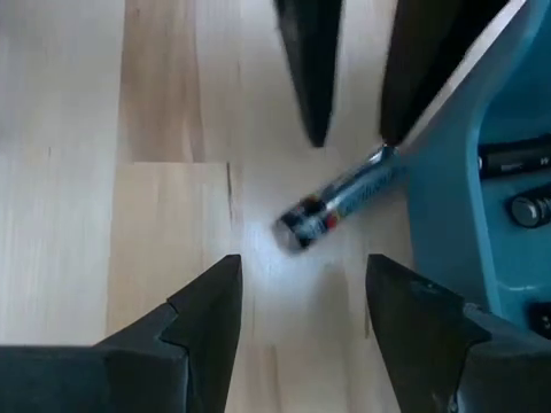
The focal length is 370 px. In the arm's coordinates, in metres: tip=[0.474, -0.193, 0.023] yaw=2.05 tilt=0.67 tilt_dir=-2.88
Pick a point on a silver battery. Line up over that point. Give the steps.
Silver battery: at (338, 205)
Spot straight below the gripper: (288, 279)
Offset right in the picture ≈ 0.015 m
Offset up in the picture ≈ 0.024 m
Picture right, in the arm's axes = (cos(yaw), sin(yaw)) = (cos(2.05), sin(2.05)) = (-0.461, 0.887)
Picture up, in the arm's axes = (-sin(yaw), cos(yaw)) = (-0.887, -0.461)
Move = offset right × picture right + offset up × picture up = 0.015 × (-0.461, 0.887) + 0.024 × (-0.887, -0.461) = (-0.028, 0.002) m
New position = tip + move = (0.474, -0.193) + (-0.028, 0.002) = (0.446, -0.191) m
Distance to move = √((-0.028)² + 0.002²) = 0.028 m
Already lined up (within 0.02 m)? 0.028 ≥ 0.02, so no
